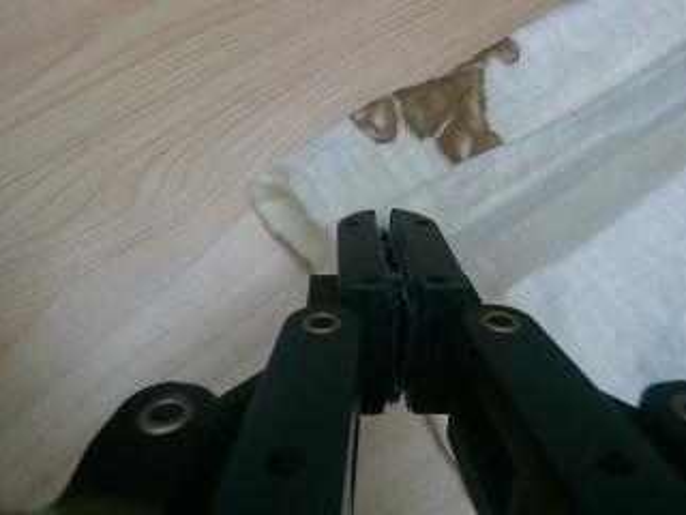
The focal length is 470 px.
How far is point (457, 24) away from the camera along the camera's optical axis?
196 millimetres

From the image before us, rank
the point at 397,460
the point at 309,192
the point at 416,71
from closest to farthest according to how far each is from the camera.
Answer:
the point at 397,460 → the point at 309,192 → the point at 416,71

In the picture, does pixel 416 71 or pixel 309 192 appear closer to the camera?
pixel 309 192

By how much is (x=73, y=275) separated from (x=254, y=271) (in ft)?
0.19

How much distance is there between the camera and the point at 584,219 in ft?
0.53

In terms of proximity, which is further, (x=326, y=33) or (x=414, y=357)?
(x=326, y=33)

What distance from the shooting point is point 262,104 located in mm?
177

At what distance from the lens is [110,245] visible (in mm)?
153

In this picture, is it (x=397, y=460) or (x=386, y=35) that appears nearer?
(x=397, y=460)

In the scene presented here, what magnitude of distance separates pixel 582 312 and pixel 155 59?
181 millimetres

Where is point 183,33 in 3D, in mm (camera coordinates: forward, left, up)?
(190, 65, 92)

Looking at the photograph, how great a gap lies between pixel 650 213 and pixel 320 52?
0.14 metres

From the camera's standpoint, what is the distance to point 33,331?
0.14m

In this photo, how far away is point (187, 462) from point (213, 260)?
0.10 m

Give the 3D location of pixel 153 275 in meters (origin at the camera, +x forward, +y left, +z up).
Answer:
(0.150, 0.061, -0.006)

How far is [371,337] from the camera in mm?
84

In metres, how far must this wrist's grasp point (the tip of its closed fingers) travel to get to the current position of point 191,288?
0.07

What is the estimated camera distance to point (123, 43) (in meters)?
0.19

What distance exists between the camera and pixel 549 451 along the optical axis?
0.05m

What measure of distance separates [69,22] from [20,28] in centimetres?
1.9

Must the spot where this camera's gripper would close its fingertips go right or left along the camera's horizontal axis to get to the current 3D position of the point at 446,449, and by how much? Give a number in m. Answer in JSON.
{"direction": "right", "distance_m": 0.018}

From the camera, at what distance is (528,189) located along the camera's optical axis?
0.16 meters

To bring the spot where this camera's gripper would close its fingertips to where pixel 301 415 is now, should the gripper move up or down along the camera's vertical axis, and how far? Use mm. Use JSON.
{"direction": "down", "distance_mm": 18}

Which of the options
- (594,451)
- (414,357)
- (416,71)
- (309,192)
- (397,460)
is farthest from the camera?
(416,71)

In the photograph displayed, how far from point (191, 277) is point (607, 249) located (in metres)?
0.14

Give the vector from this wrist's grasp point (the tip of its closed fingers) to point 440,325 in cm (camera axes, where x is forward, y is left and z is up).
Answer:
(-2.8, -0.6, -1.0)

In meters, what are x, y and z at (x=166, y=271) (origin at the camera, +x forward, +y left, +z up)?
(0.150, 0.057, -0.004)
